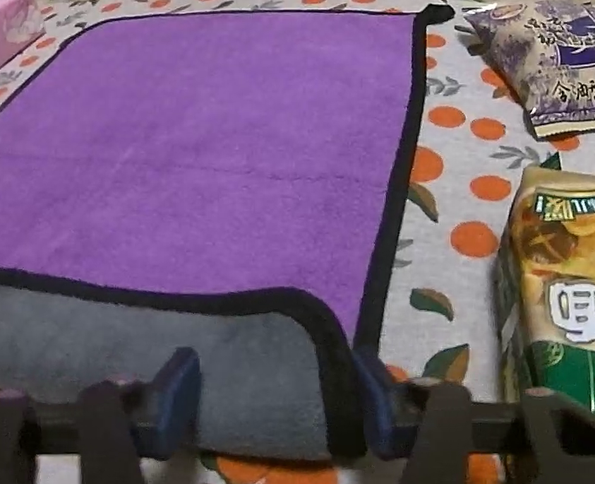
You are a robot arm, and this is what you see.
Question: What's the difference between how far the surface at (344, 282) is and how far the surface at (386, 434) is from the camera? Tell me briefly.
Answer: 0.111 m, approximately.

Question: Tell me the distance between the camera and the surface at (258, 295). Tell me briefly.
Answer: Roughly 0.183 m.

Question: Work out which of the surface at (390, 473) and the surface at (238, 146) is closer to the camera. Tell me briefly.
Answer: The surface at (390, 473) is nearer the lens.

